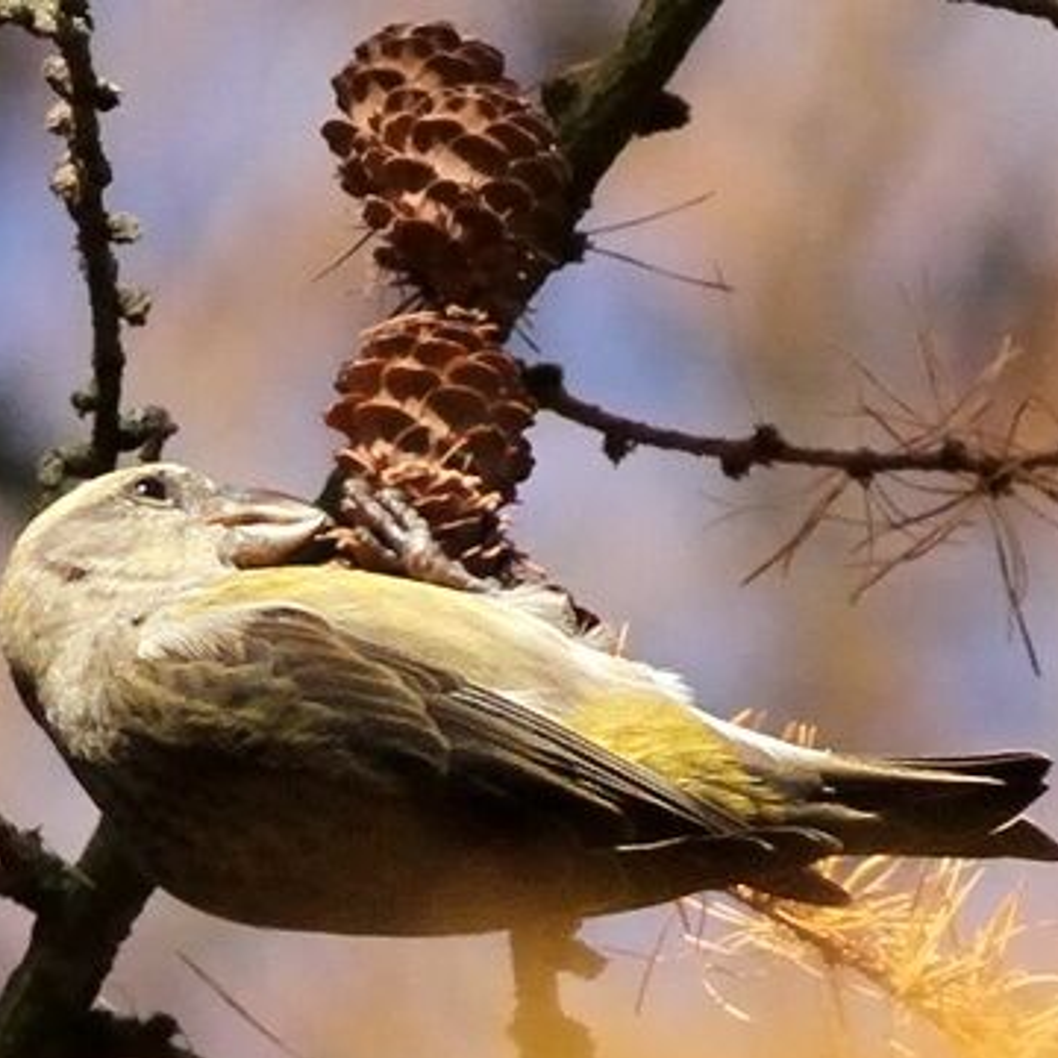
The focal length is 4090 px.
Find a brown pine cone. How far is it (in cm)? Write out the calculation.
Location: (451, 168)
Endpoints: (380, 33), (521, 304)
Size in pixels = √((521 − 380)² + (304 − 33)²) = 305 px
Real size ≈ 3.8 cm
Depth = focal length × real size ÷ size in pixels = 4090 × 3.8 ÷ 305 = 51.0 cm
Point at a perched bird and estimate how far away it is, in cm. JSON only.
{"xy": [421, 736], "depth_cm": 50.3}
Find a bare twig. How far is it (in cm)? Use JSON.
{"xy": [865, 459], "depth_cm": 52.4}
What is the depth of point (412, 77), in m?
0.512
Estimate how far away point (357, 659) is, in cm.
51.2
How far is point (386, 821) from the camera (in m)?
0.495
